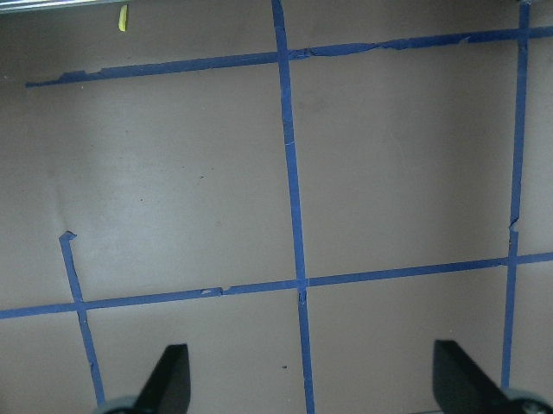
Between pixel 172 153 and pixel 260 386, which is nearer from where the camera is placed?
pixel 172 153

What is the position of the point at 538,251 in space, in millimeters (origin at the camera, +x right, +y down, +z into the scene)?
(295, 51, 454)

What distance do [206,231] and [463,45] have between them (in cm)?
32.3

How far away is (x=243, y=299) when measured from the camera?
0.453m

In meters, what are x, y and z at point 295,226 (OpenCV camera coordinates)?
(0.017, 0.022, 0.434)

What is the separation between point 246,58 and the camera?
1.275ft

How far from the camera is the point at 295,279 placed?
449 millimetres

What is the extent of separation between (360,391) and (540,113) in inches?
14.77

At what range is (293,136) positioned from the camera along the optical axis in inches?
16.13

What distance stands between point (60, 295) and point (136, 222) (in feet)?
0.408

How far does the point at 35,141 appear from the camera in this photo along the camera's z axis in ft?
1.310

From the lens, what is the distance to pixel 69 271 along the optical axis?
43.5cm

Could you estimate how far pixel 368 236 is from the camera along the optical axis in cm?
44.0

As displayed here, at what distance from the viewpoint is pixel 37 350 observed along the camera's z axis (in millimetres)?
458

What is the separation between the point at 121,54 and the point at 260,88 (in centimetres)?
13.7

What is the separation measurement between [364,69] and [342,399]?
15.26 inches

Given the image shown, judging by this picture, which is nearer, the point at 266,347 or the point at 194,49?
the point at 194,49

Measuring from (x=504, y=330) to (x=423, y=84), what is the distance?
309mm

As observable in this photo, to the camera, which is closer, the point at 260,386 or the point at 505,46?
the point at 505,46

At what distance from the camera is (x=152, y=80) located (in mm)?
390

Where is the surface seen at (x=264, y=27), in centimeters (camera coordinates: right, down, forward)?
(-1.5, -17.2, 38.2)
